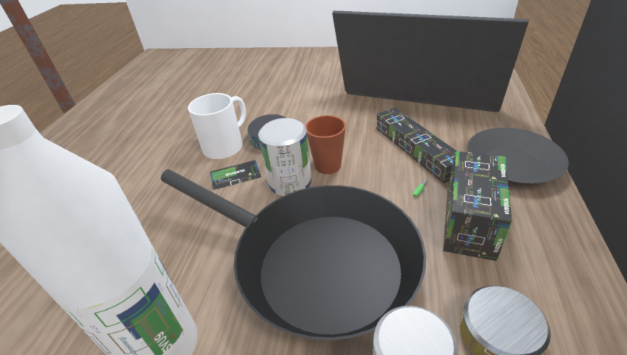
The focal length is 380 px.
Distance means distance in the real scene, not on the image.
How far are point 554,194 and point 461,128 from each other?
0.214m

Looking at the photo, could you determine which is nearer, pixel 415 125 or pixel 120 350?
pixel 120 350

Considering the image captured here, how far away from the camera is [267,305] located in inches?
18.18

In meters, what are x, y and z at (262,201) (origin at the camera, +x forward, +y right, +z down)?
(0.618, -0.083, 0.039)

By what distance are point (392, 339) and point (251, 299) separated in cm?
19.1

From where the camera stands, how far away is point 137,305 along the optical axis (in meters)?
0.337

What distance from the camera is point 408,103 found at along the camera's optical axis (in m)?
0.821

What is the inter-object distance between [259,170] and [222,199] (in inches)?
5.62

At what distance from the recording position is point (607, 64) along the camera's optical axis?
845 millimetres

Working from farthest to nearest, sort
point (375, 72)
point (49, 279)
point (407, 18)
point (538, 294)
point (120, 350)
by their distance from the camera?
point (375, 72), point (407, 18), point (538, 294), point (120, 350), point (49, 279)

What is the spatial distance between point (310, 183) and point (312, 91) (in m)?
0.343

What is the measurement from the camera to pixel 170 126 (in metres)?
0.825

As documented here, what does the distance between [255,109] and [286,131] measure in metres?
0.308

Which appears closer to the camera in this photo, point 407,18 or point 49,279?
point 49,279

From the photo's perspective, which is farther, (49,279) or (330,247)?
(330,247)

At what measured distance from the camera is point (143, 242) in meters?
0.336

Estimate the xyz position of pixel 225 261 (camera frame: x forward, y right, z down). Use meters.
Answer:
(0.530, -0.123, 0.118)

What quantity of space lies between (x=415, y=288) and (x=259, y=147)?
0.410 meters

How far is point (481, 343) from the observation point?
1.262ft

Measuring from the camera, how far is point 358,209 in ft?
1.839

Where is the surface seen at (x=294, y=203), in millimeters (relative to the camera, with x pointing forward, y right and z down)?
(563, -28, 39)

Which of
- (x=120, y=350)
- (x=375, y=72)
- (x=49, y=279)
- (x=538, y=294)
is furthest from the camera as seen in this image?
(x=375, y=72)

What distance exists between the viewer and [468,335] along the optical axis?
0.402 meters
